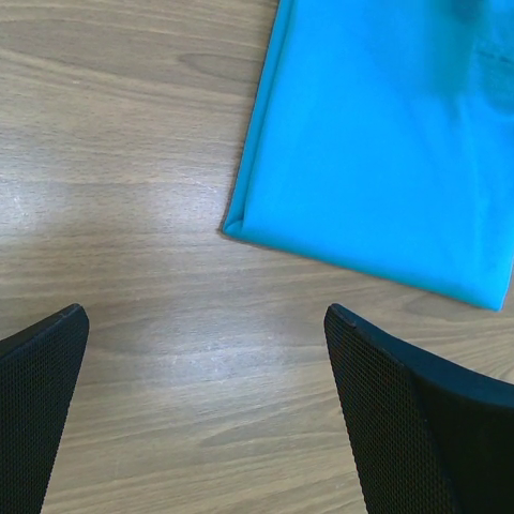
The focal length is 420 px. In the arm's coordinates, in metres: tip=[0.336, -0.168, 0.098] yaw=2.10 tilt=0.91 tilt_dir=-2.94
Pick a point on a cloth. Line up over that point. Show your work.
Cloth: at (403, 115)
Spot straight below the gripper: (150, 293)
Gap right in the picture ≈ 0.160 m
Gap up in the picture ≈ 0.109 m
Picture right, in the arm's axes = (cos(yaw), sin(yaw)) = (cos(2.10), sin(2.10)) = (-0.505, 0.863)
Picture up, in the arm's axes = (-sin(yaw), cos(yaw)) = (-0.863, -0.505)
Move = gap right × picture right + gap up × picture up = 0.160 × (-0.505, 0.863) + 0.109 × (-0.863, -0.505) = (-0.175, 0.083) m
New position = tip + move = (0.336, -0.168) + (-0.175, 0.083) = (0.161, -0.085) m
Distance to move = √((-0.175)² + 0.083²) = 0.194 m
Lined up before moving (within 0.02 m)? 0.194 ≥ 0.02, so no
